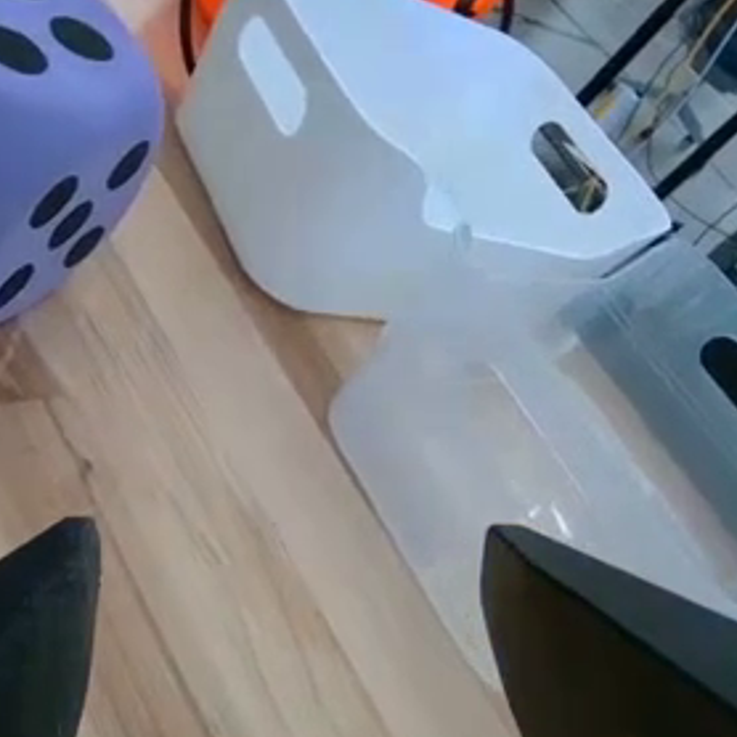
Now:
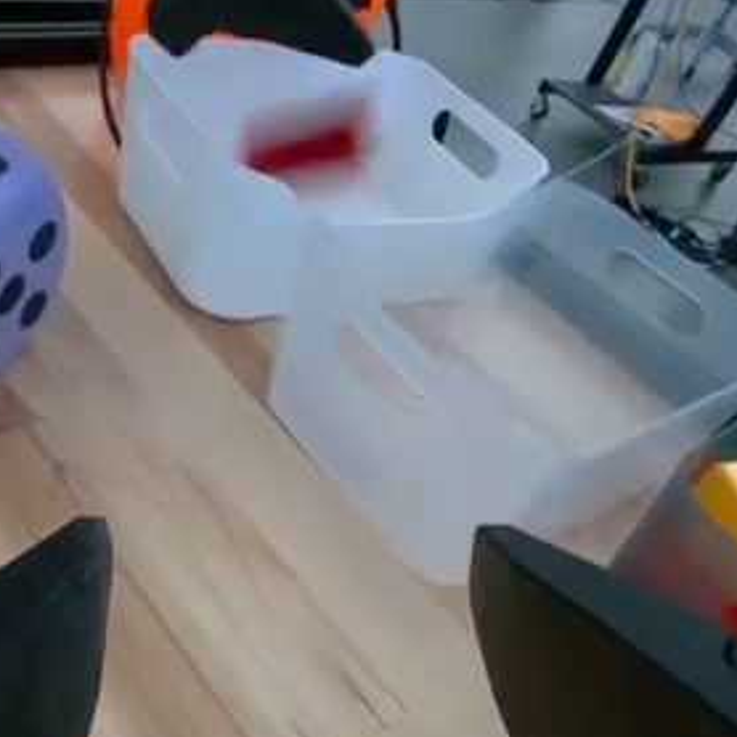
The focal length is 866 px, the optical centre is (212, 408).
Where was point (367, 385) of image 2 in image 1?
[489, 449]
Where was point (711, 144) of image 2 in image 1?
hidden
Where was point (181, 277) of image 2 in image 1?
[243, 243]
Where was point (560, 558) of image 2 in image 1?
on the gripper
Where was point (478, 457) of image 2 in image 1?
hidden
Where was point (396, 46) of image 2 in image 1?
[501, 33]
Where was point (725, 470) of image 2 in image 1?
out of view
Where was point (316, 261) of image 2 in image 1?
[460, 279]
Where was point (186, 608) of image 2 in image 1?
[227, 693]
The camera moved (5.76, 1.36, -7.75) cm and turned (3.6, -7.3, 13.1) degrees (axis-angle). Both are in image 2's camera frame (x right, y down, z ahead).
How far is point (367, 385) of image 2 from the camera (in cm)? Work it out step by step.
Same point in image 1: (489, 449)
Lens distortion: small
Corrected for the turn = (489, 449) rotated by (-3.6, 7.3, -13.1) degrees = (625, 426)
Shift in x = 625 - 367 = 258 px
Pixels from centre = 625 - 212 = 413 px
Depth = (focal length * move right - pixels from centre * move ahead) / shift = (866 * 5.76 - 413 * (-7.75)) / 258 = (4988.16 - (-3200.75)) / 258 = 8188.91 / 258 = 31.7 cm
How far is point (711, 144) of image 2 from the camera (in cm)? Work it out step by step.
Same point in image 1: hidden, so can't triangulate
Estimated depth: about 310.8 cm
